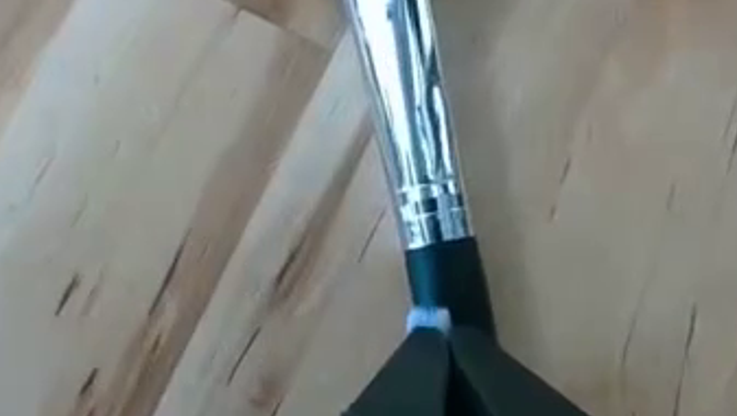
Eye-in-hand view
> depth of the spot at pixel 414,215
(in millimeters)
About 107 millimetres.
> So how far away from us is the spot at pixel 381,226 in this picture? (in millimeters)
About 111 millimetres.
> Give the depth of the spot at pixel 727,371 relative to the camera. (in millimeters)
About 109 millimetres.
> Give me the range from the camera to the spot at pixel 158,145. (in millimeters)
About 112 millimetres.
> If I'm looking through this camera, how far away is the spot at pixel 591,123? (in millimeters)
About 112 millimetres.
